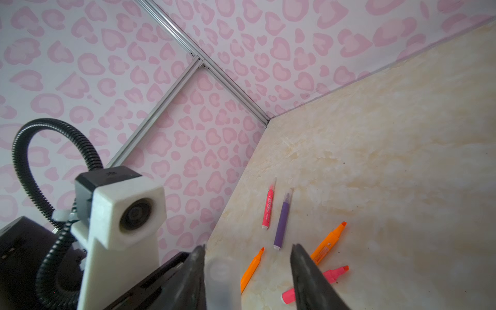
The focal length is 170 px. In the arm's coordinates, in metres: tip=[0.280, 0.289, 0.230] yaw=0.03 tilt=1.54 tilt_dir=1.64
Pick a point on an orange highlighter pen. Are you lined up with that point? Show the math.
Orange highlighter pen: at (331, 239)
Spot straight below the gripper: below the picture
Gap right in the picture ≈ -0.025 m
Gap up in the picture ≈ 0.121 m
Picture right, in the arm's axes = (cos(yaw), sin(yaw)) = (cos(0.03), sin(0.03)) = (1.000, 0.030)
Picture up, in the arm's axes = (-sin(yaw), cos(yaw)) = (-0.030, 1.000)
Move = gap right × picture right + gap up × picture up = -0.025 × (1.000, 0.030) + 0.121 × (-0.030, 1.000) = (-0.029, 0.120) m
Target = tip + move = (0.280, 0.289) + (-0.029, 0.120) = (0.251, 0.409) m
Length of the move = √((-0.029)² + 0.120²) = 0.123 m
Lined up (within 0.02 m)? 0.123 ≥ 0.02, so no
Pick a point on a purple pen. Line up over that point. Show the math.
Purple pen: at (285, 211)
Spot straight below the gripper: below the picture
Gap right in the picture ≈ -0.095 m
Gap up in the picture ≈ 0.227 m
Picture right, in the arm's axes = (cos(yaw), sin(yaw)) = (cos(0.03), sin(0.03)) = (1.000, 0.030)
Picture up, in the arm's axes = (-sin(yaw), cos(yaw)) = (-0.030, 1.000)
Move = gap right × picture right + gap up × picture up = -0.095 × (1.000, 0.030) + 0.227 × (-0.030, 1.000) = (-0.102, 0.224) m
Target = tip + move = (0.280, 0.289) + (-0.102, 0.224) = (0.178, 0.513) m
Length of the move = √((-0.102)² + 0.224²) = 0.246 m
Lined up before the move (within 0.02 m)? 0.246 ≥ 0.02, so no
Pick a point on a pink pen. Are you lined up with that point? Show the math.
Pink pen: at (266, 222)
Spot straight below the gripper: below the picture
Gap right in the picture ≈ -0.154 m
Gap up in the picture ≈ 0.236 m
Picture right, in the arm's axes = (cos(yaw), sin(yaw)) = (cos(0.03), sin(0.03)) = (1.000, 0.030)
Picture up, in the arm's axes = (-sin(yaw), cos(yaw)) = (-0.030, 1.000)
Move = gap right × picture right + gap up × picture up = -0.154 × (1.000, 0.030) + 0.236 × (-0.030, 1.000) = (-0.161, 0.231) m
Target = tip + move = (0.280, 0.289) + (-0.161, 0.231) = (0.119, 0.520) m
Length of the move = √((-0.161)² + 0.231²) = 0.282 m
Lined up (within 0.02 m)? 0.282 ≥ 0.02, so no
